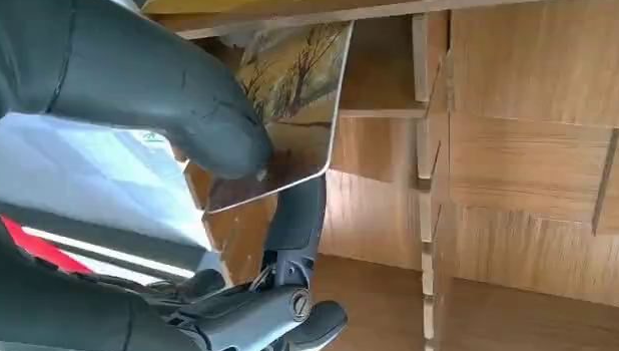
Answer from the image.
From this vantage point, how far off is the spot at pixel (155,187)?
2.52 meters.
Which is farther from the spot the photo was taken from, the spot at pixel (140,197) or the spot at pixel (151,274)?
The spot at pixel (151,274).
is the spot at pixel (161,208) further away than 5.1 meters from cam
No.
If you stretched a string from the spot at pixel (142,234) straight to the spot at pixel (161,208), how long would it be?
0.78 meters.
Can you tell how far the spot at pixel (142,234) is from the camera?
3.42 meters.
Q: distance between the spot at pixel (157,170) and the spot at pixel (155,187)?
0.22 meters.
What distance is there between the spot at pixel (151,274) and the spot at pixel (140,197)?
0.81 meters.
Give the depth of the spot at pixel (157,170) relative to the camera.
2.34 meters.
